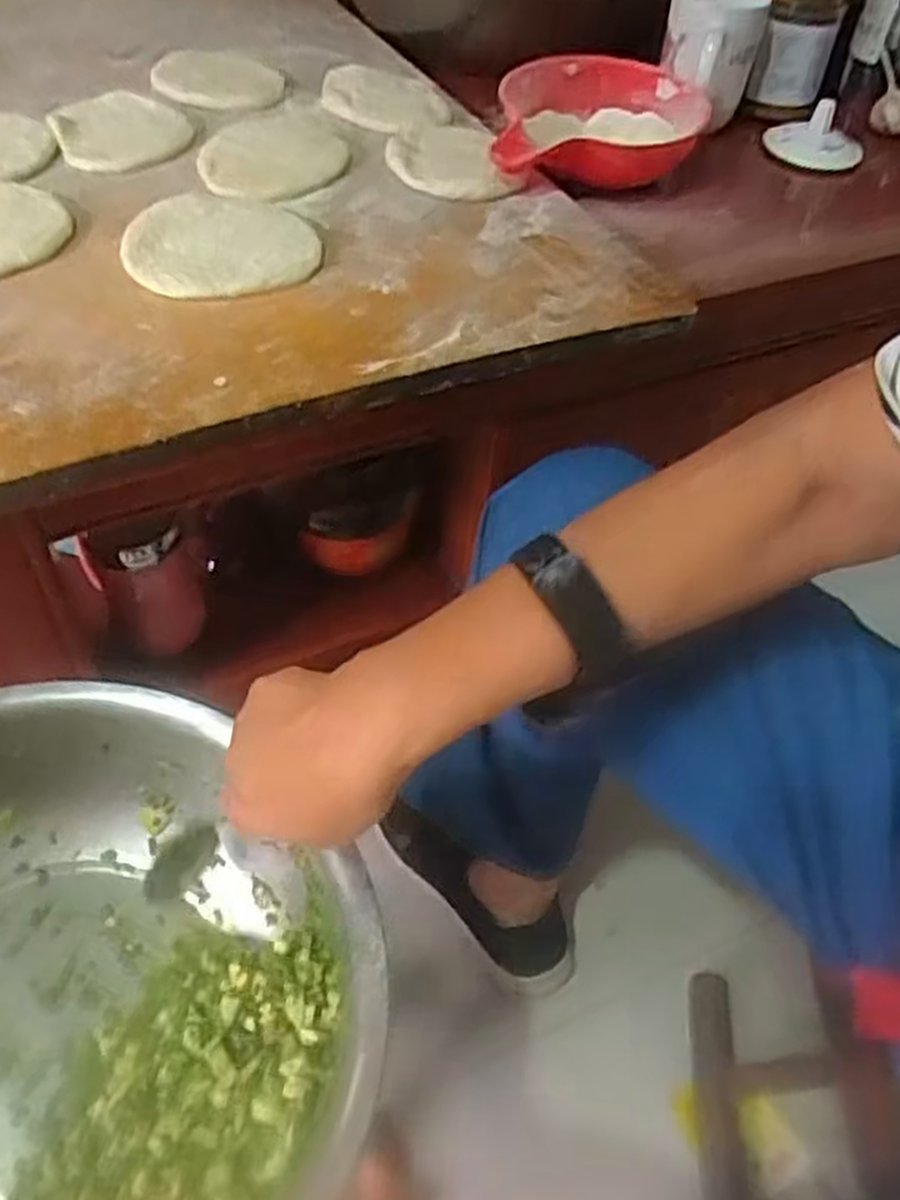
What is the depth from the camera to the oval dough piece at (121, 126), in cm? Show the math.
Edge pixels: (62, 154), (186, 115)
Actual size across the line of sight ≈ 9.6 cm
Size in the image = sqrt((186 - 62)^2 + (154 - 115)^2) = 130 px
Focal length ≈ 890 px
Distance from the camera = focal length * actual size / size in the image = 890 * 9.6 / 130 = 65.7 cm
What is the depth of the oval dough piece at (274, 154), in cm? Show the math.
Edge pixels: (197, 171), (347, 142)
Actual size across the line of sight ≈ 11.1 cm
Size in the image = sqrt((347 - 197)^2 + (171 - 142)^2) = 153 px
Distance from the camera = focal length * actual size / size in the image = 890 * 11.1 / 153 = 64.6 cm
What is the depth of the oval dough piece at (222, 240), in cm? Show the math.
Edge pixels: (120, 247), (322, 247)
Actual size across the line of sight ≈ 13.0 cm
Size in the image = 322 - 120 = 202 px
Distance from the camera = focal length * actual size / size in the image = 890 * 13.0 / 202 = 57.3 cm
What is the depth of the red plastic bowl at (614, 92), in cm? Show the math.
Edge pixels: (497, 92), (706, 127)
Actual size across the line of sight ≈ 17.0 cm
Size in the image = sqrt((706 - 497)^2 + (127 - 92)^2) = 212 px
Distance from the camera = focal length * actual size / size in the image = 890 * 17.0 / 212 = 71.4 cm
